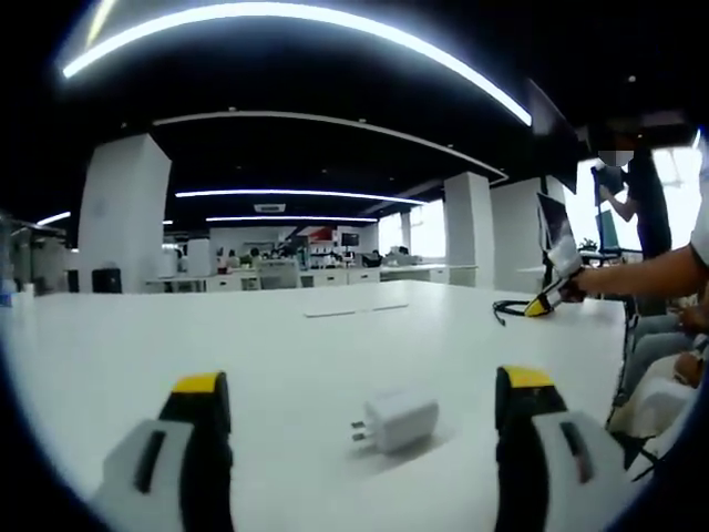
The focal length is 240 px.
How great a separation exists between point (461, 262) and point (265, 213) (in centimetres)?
495.4

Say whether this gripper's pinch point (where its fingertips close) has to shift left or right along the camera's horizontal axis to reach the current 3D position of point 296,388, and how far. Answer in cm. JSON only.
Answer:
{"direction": "left", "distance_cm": 6.7}

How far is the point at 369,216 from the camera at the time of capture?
636.4cm

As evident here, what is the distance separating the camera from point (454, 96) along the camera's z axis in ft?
7.158

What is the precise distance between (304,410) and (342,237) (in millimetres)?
5673

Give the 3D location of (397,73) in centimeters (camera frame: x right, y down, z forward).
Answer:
(41.8, -208.6, 187.9)

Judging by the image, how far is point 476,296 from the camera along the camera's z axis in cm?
75.0

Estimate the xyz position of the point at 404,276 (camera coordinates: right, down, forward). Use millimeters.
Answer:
(705, 169, 3522)

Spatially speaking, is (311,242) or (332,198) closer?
(332,198)

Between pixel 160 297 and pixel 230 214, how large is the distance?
5.780 meters

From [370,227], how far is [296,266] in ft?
14.828

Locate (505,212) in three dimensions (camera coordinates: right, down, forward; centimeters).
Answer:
(361.5, -130.7, 481.4)

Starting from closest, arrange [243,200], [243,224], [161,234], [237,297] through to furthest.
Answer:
[237,297] → [161,234] → [243,200] → [243,224]

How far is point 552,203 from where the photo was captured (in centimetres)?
74.2

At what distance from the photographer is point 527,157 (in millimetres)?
3363

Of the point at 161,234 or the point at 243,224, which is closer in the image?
the point at 161,234

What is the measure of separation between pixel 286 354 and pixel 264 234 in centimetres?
626.9

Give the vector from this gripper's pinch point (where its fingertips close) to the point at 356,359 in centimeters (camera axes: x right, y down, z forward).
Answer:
(-0.1, 8.2, 18.7)

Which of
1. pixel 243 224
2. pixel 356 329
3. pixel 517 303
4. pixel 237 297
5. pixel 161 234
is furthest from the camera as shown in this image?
pixel 243 224

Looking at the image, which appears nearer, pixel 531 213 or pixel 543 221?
pixel 543 221

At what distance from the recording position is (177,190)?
12.732 ft

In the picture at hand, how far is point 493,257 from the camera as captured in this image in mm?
4305

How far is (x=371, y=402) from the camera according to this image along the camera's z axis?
0.486ft

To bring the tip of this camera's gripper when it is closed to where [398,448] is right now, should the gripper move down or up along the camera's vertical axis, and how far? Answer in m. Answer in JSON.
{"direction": "down", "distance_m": 0.086}

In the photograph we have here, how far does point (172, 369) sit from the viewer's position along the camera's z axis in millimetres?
218

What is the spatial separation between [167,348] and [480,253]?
4720 millimetres

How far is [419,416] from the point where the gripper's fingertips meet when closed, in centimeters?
7.1
